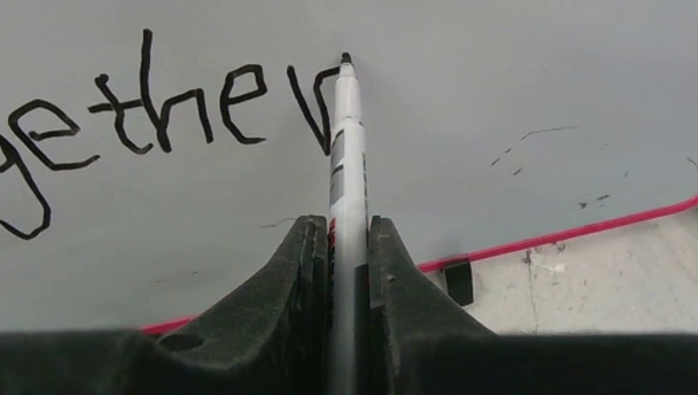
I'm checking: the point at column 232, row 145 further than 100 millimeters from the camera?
Yes
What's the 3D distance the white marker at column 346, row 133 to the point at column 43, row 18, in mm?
97 millimeters
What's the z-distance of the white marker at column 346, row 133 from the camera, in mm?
164 millimeters
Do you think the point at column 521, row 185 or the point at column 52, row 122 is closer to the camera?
The point at column 52, row 122
